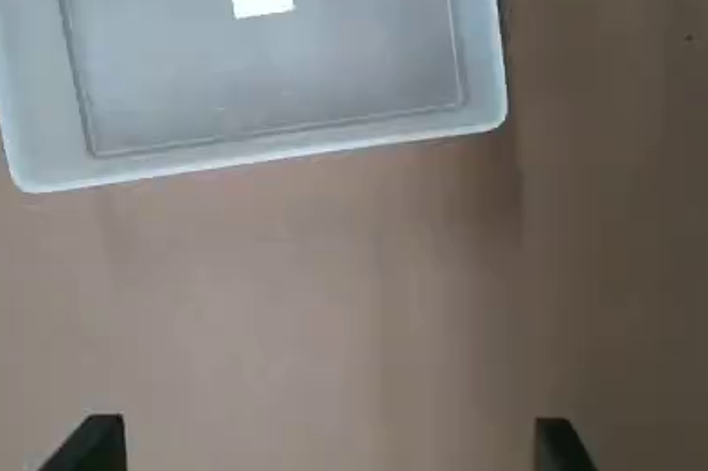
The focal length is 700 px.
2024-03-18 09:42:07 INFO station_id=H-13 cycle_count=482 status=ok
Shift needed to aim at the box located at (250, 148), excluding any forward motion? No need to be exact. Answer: Left by 81 millimetres, up by 46 millimetres.
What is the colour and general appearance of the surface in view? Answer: A plain, brownish surface.
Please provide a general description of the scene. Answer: A translucent, pale plastic container or lid with rounded corners is partly visible at the top of the view, with a small white patch on it. It rests on a plain brown surface that is otherwise mostly empty. Two dark gripper fingers appear at the bottom edge.
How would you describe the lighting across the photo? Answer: The lighting is uneven, with the right side appearing darker than the lower left and centre.
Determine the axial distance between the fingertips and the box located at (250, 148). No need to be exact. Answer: 332 millimetres.
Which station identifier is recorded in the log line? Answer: The recorded station identifier is H-13.
